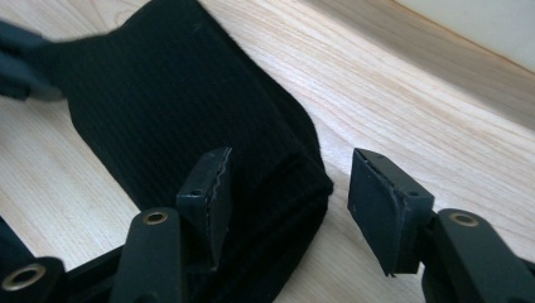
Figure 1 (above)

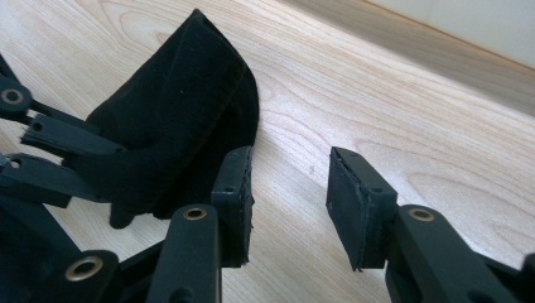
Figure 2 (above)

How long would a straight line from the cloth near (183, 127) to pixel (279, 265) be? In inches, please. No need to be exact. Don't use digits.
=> Three inches.
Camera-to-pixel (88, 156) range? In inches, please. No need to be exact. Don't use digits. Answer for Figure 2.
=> Four inches.
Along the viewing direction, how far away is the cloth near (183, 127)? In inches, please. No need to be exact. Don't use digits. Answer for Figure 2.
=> Four inches.
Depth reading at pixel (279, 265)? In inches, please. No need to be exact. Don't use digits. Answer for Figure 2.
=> Five inches.
